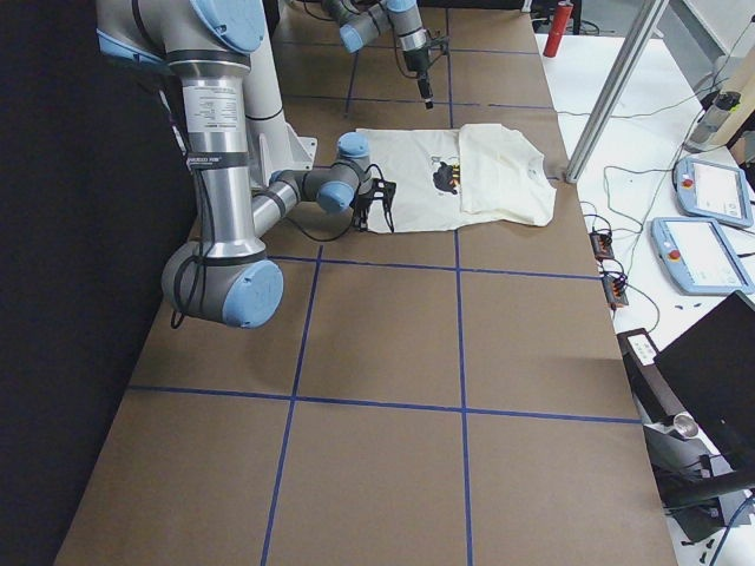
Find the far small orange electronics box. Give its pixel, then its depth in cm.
(601, 242), 138.3 cm
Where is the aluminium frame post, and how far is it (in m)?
(645, 20), 1.023 m
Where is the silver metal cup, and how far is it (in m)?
(684, 422), 1.069 m
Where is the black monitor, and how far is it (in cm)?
(710, 367), 86.4 cm
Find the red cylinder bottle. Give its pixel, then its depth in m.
(563, 17), 1.944 m
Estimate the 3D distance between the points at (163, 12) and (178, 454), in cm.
84.1
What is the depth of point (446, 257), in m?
1.259
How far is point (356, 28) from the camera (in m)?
1.268
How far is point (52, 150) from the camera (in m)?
0.806
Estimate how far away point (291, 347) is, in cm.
109.8
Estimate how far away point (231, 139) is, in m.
0.648
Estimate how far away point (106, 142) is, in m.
0.962
